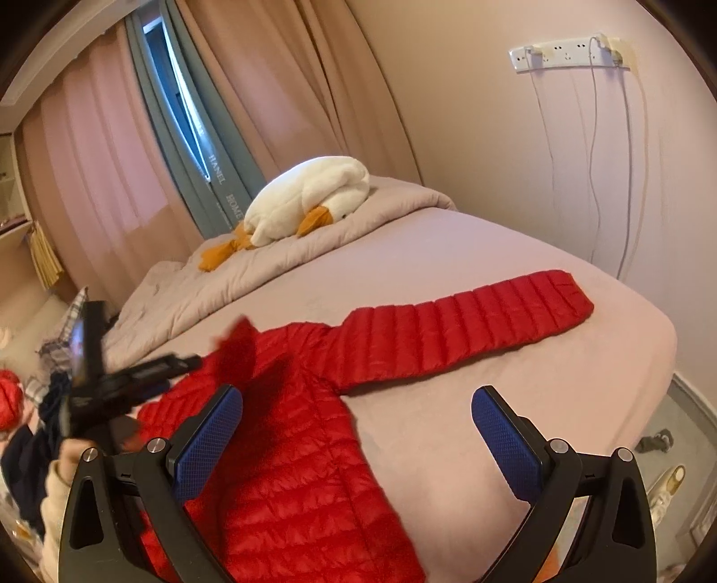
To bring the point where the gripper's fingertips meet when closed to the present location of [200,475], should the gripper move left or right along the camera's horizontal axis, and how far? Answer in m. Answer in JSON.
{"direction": "left", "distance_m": 0.054}

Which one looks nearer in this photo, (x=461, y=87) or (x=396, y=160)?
(x=461, y=87)

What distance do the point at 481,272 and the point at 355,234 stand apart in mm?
450

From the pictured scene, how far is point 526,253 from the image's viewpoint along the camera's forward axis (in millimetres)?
461

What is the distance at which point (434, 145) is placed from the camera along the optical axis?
3.964 feet

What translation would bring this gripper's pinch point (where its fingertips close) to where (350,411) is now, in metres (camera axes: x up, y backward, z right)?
(-0.095, -0.210, -0.010)

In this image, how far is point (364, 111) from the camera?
1249 millimetres

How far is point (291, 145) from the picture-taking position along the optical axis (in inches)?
49.29

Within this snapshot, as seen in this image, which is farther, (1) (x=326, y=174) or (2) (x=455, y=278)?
(1) (x=326, y=174)

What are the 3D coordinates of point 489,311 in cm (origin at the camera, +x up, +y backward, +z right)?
(-0.4, -35.5, 18.4)

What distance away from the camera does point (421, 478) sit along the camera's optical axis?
0.239m

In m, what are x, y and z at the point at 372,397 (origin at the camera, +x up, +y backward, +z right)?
(-0.115, -0.349, 0.019)

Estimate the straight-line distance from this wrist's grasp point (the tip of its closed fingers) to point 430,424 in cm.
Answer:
20.2

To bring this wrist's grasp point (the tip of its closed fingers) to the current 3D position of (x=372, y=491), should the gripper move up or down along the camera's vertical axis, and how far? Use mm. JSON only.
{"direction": "down", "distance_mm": 146}

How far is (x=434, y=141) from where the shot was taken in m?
1.182

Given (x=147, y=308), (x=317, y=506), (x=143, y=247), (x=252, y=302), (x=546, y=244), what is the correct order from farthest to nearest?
(x=143, y=247) → (x=147, y=308) → (x=252, y=302) → (x=546, y=244) → (x=317, y=506)

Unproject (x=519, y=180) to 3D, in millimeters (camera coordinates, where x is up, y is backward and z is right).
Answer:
(464, -804, 589)

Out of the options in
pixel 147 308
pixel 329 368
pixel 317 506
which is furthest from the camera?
pixel 147 308

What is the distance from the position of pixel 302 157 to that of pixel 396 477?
147.5 centimetres

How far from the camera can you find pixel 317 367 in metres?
0.391

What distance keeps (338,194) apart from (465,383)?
735mm

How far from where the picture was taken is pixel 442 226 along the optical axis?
26.75 inches

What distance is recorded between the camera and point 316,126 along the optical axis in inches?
48.65

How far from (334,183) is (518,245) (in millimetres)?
587

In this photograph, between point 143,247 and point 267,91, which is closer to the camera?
point 267,91

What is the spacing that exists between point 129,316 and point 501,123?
177.9cm

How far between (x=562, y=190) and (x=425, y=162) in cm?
91.8
